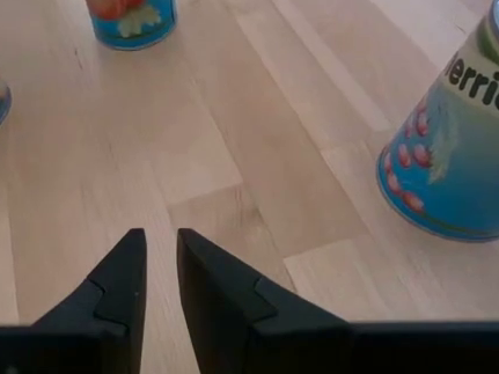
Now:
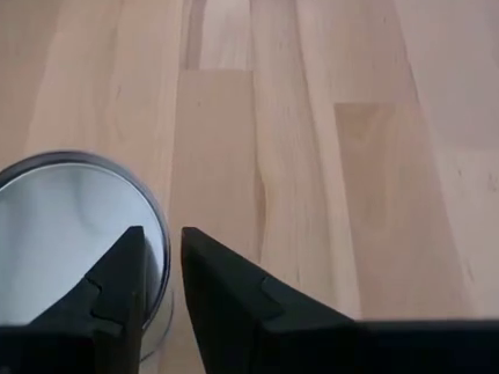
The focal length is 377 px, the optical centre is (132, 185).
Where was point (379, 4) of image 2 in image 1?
out of view
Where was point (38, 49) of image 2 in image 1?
out of view
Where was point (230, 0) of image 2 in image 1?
out of view
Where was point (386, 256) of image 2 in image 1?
out of view
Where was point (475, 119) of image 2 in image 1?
out of view
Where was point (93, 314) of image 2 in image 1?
on the gripper
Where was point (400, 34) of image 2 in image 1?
out of view
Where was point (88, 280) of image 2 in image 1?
on the gripper
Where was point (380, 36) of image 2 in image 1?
out of view
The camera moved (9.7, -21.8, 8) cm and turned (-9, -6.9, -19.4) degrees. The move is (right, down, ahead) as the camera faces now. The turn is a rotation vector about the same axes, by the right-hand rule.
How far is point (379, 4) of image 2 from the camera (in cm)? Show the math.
In image 1: out of view, so can't triangulate
Depth by eye ≈ 25.0 cm
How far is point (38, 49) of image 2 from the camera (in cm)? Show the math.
In image 1: out of view, so can't triangulate
Depth by eye ≈ 27.1 cm
